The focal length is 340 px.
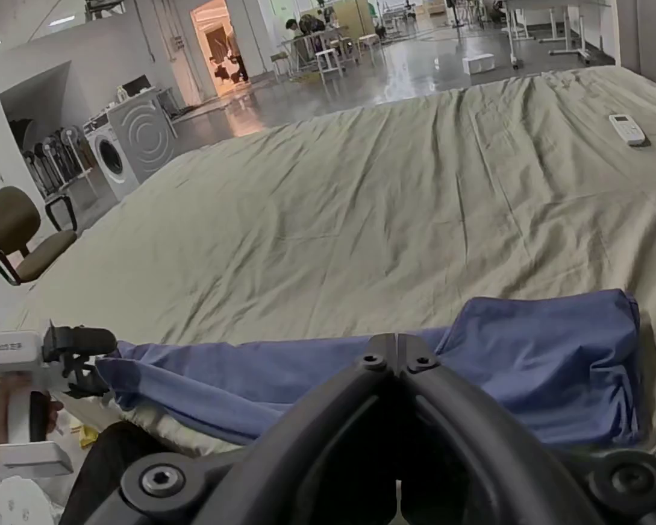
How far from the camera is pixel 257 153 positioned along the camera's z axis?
1.082 meters

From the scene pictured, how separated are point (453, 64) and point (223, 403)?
4305 millimetres

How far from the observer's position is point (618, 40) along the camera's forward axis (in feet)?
2.197

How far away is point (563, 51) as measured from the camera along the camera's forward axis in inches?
103.31

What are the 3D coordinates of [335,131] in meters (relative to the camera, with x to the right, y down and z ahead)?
(0.014, -0.399, 1.000)

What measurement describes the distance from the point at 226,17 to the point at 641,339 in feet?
27.845

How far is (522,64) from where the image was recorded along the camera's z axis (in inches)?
101.75

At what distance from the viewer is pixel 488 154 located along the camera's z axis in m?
0.594

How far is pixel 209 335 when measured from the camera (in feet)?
1.588

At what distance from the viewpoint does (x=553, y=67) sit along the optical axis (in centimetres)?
233.1

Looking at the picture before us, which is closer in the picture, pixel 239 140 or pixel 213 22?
pixel 239 140

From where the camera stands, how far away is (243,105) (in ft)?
17.343

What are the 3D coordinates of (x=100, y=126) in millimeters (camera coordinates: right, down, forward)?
(-1995, -999, 2382)

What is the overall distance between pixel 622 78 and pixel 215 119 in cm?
562.6

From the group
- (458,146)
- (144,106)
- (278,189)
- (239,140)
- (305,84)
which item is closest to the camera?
(458,146)

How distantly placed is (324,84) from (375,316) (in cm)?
494.5

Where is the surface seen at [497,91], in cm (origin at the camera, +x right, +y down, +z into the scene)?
(51.2, -51.8, 86.3)

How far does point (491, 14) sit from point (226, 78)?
6140mm

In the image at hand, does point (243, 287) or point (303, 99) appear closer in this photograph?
point (243, 287)

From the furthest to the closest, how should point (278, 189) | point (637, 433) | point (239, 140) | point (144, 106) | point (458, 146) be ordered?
1. point (144, 106)
2. point (239, 140)
3. point (278, 189)
4. point (458, 146)
5. point (637, 433)

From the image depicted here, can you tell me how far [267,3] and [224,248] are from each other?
7.576 m

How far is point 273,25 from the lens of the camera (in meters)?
6.153

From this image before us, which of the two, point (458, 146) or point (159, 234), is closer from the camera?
point (458, 146)
